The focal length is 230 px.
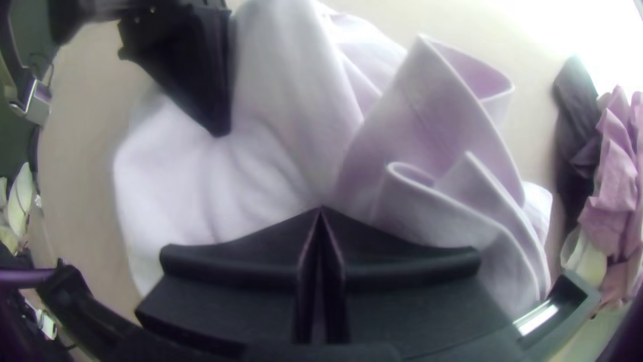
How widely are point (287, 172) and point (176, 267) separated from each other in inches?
3.50

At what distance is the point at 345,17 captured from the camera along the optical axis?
16.0 cm

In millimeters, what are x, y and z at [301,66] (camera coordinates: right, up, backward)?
(-11, 49, -122)

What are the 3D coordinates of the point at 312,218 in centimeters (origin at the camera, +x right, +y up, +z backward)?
(-0.4, -2.5, -8.7)

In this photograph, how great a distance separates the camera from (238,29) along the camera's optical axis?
0.12 meters

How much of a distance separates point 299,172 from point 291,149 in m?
0.01

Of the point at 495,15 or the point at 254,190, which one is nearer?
the point at 254,190

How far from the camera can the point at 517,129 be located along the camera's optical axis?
0.14m

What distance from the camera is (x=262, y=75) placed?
127 mm

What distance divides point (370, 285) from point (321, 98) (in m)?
0.10

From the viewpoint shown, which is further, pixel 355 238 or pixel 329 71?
pixel 329 71

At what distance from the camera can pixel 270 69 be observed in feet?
0.41

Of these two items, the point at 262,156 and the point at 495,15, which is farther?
the point at 495,15

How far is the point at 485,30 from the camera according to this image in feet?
0.51

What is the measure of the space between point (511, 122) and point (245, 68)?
20.0 cm

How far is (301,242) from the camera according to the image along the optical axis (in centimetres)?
6.2

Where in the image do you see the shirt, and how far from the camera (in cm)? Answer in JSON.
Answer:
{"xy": [268, 160], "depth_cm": 12.6}

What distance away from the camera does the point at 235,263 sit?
0.04 meters
